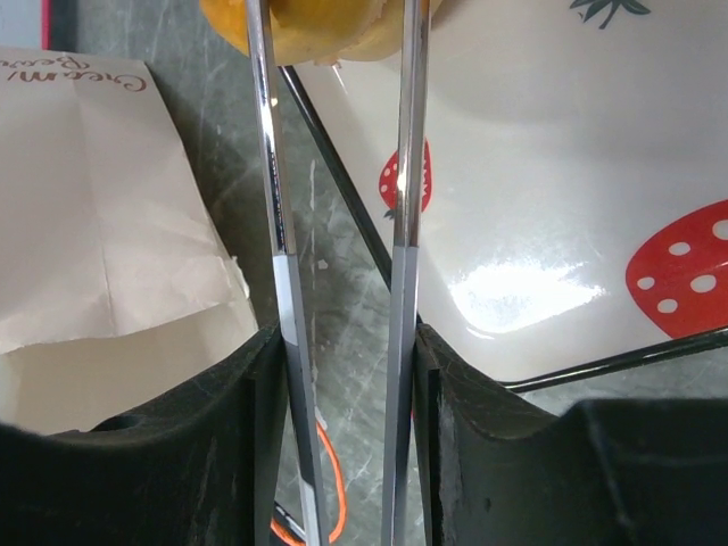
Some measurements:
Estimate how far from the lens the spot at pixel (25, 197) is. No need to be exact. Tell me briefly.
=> About 10 inches from the camera.
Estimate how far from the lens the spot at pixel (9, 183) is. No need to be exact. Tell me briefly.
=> About 10 inches from the camera.
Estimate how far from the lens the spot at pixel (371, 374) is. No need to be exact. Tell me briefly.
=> About 12 inches from the camera.
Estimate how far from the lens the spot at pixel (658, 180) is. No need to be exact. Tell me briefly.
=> About 6 inches from the camera.
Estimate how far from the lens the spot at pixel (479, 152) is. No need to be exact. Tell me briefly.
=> About 8 inches from the camera.
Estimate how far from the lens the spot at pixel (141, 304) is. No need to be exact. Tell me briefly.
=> About 10 inches from the camera.
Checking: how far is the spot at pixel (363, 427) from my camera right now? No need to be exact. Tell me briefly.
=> Approximately 13 inches.
